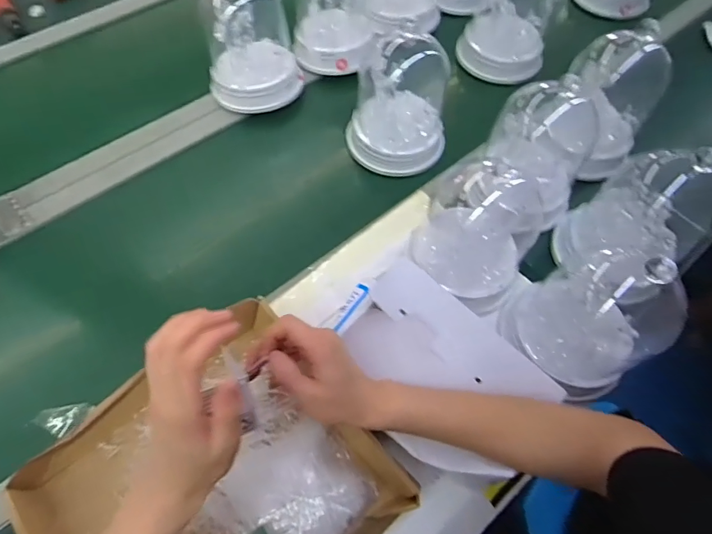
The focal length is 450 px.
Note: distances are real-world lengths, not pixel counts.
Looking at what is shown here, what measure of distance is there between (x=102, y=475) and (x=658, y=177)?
718mm

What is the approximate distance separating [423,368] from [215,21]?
1.945 feet

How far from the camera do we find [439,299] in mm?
500

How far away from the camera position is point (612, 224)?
0.566 meters

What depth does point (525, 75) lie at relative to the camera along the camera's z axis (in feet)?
2.644

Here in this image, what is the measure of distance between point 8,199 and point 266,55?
1.490 feet

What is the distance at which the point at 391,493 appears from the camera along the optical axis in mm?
476

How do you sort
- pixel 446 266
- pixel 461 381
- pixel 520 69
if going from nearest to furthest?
pixel 461 381 → pixel 446 266 → pixel 520 69

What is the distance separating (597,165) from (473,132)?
322 millimetres

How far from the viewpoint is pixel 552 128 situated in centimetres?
67.6

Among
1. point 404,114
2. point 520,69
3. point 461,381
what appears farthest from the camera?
point 520,69

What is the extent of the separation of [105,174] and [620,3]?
1.019m

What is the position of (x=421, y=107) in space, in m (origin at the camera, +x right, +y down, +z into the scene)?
(0.104, -0.251, 0.705)

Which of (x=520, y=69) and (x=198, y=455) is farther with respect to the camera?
(x=520, y=69)

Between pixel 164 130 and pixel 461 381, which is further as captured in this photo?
pixel 164 130

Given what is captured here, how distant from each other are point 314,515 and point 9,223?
0.584 metres

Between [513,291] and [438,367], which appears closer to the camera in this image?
[438,367]

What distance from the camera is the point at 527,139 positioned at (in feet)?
1.954

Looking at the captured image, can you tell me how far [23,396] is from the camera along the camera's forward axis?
102.2 centimetres

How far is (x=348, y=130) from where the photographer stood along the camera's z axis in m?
0.718

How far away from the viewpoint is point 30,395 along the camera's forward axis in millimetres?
1029

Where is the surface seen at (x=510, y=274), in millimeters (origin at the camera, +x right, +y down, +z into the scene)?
(195, 9, 562)

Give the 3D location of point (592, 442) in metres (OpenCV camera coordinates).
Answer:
(0.211, 0.157, 0.399)
